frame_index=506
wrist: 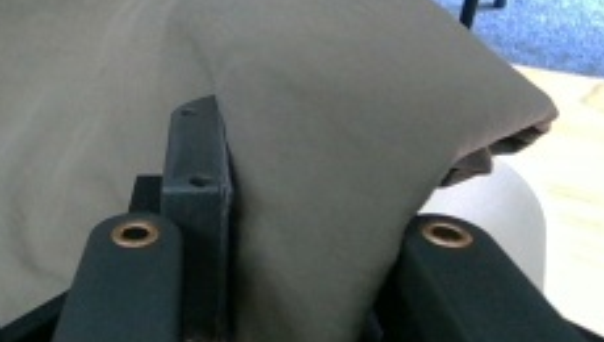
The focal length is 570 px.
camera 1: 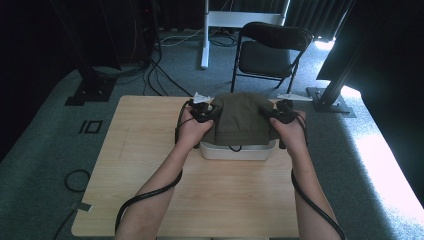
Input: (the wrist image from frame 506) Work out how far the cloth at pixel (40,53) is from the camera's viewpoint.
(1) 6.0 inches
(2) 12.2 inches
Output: 1
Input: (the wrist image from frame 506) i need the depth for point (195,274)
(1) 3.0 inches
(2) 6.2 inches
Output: 1
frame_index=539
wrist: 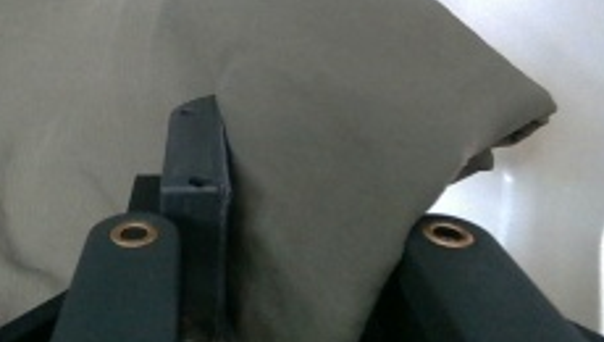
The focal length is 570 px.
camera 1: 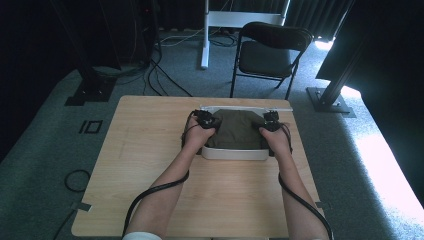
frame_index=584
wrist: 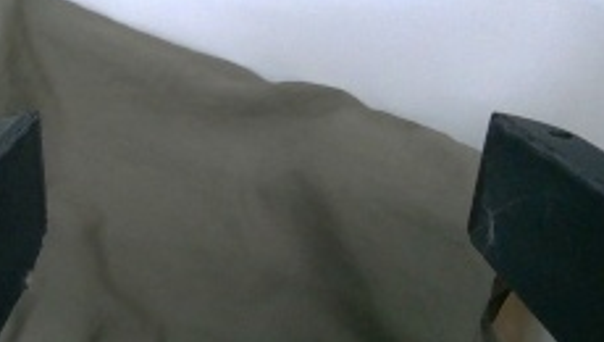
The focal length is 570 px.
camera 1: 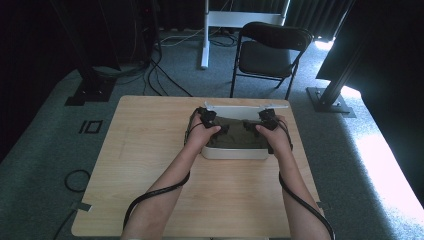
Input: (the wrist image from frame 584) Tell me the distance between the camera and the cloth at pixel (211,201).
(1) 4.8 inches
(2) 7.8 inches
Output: 2
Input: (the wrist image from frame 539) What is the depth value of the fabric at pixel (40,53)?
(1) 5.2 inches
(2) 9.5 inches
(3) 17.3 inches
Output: 1
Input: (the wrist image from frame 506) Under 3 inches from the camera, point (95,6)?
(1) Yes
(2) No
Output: 2
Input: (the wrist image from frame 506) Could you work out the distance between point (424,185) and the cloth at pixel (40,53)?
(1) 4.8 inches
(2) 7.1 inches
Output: 1
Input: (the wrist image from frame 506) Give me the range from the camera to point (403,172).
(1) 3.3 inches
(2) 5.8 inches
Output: 1
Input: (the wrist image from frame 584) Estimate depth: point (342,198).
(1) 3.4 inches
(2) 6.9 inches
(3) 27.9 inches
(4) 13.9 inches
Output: 2
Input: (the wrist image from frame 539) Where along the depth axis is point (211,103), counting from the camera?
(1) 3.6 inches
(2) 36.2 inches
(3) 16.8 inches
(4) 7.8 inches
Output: 1
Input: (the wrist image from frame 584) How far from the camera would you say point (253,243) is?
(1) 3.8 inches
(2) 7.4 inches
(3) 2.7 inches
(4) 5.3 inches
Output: 2
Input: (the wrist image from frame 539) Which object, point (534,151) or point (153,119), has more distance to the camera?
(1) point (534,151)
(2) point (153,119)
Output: 1
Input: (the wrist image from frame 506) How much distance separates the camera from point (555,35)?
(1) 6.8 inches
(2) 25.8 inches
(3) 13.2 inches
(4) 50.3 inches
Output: 4
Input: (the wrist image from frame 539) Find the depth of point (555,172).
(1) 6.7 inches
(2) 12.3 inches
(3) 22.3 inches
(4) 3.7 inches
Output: 1
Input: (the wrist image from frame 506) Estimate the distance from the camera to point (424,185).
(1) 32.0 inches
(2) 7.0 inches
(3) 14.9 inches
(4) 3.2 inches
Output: 4
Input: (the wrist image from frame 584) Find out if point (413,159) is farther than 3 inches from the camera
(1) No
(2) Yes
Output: 2
